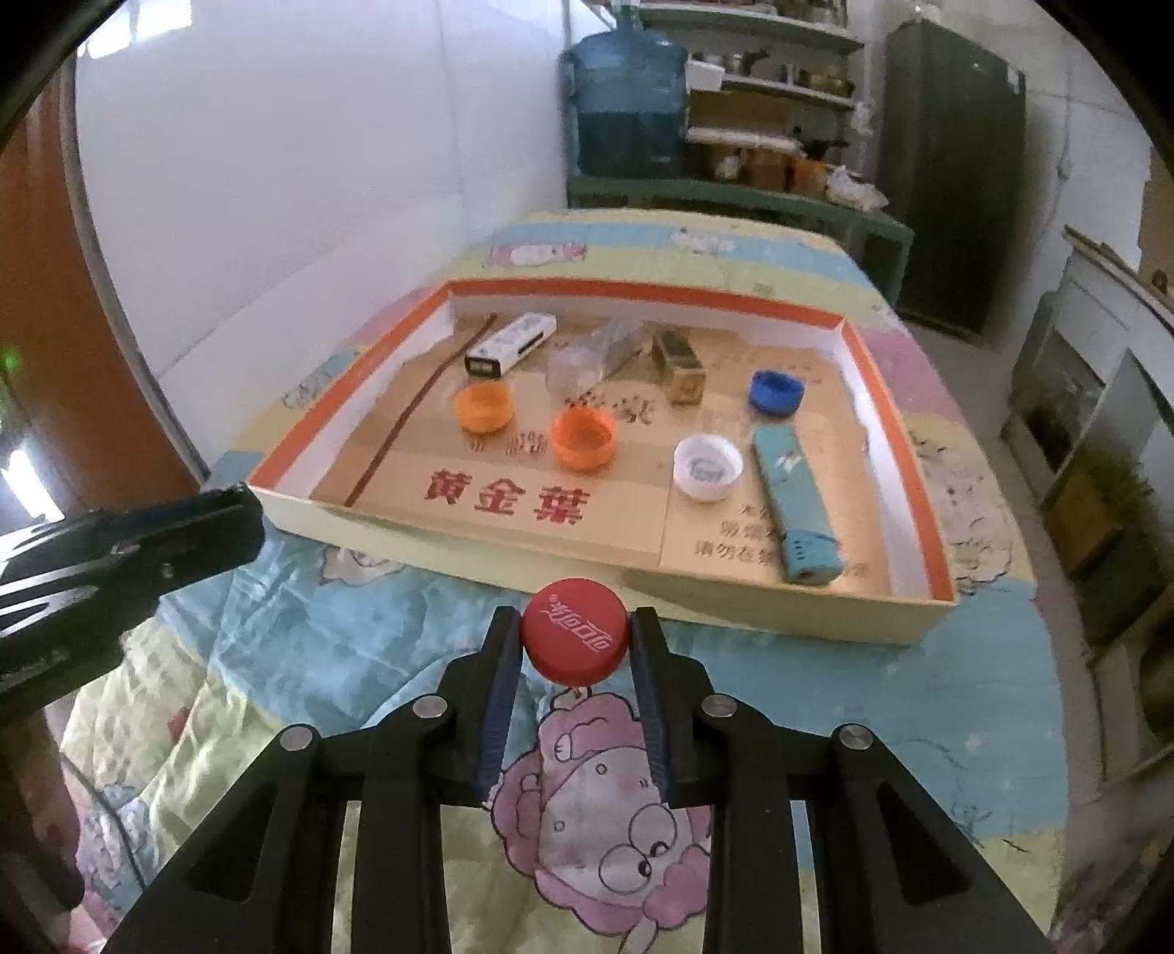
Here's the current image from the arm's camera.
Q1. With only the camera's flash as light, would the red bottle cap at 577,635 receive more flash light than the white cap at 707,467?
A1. yes

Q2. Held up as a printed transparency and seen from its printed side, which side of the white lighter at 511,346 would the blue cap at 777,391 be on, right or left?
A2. right

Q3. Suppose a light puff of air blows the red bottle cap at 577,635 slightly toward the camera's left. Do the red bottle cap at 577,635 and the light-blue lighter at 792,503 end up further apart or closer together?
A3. further apart

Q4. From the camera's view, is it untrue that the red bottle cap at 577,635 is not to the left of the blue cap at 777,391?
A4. yes

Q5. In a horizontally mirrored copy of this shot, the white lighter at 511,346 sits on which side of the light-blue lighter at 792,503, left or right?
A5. right

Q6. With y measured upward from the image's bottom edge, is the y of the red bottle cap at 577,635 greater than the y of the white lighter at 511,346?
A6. no

